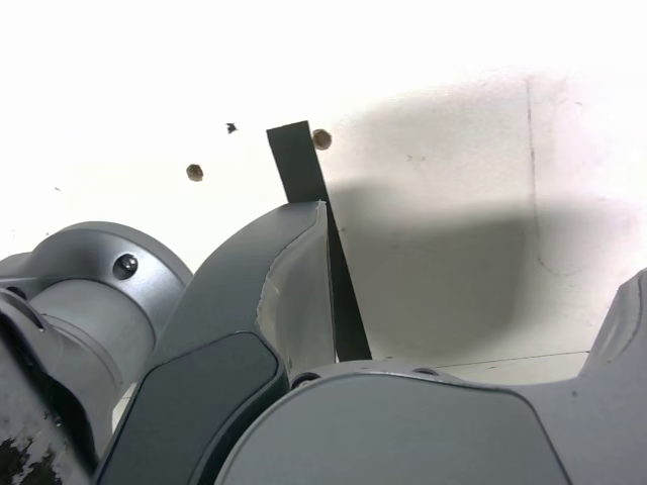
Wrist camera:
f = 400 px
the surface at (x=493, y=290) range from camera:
201 mm.
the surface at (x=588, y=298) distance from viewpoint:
196 mm.
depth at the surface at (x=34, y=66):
178 mm.
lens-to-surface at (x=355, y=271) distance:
205 mm.
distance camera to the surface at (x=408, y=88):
164 mm.
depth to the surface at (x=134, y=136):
187 mm.
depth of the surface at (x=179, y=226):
205 mm.
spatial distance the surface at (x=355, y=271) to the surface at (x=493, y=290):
71 mm.
